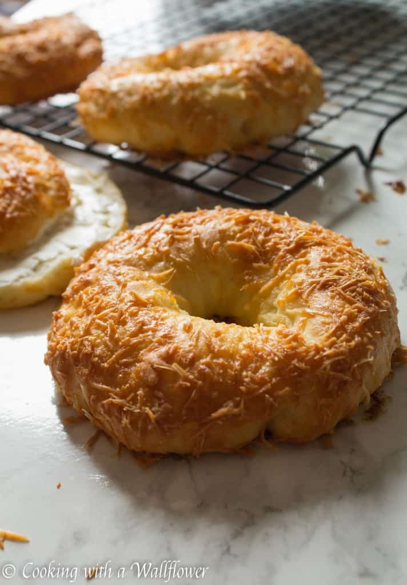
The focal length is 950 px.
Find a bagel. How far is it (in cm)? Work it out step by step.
Position in the image: (212, 363)
Edge pixels: (48, 348), (394, 316)
Apparent size = sqrt((394 - 48)^2 + (348 - 316)^2) = 347 px
Physical size: about 11.0 cm
Depth = focal length * physical size / apparent size = 950 * 11.0 / 347 = 30.1 cm
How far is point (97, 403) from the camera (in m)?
0.292
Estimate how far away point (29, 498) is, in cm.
28.4
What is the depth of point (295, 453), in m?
0.291
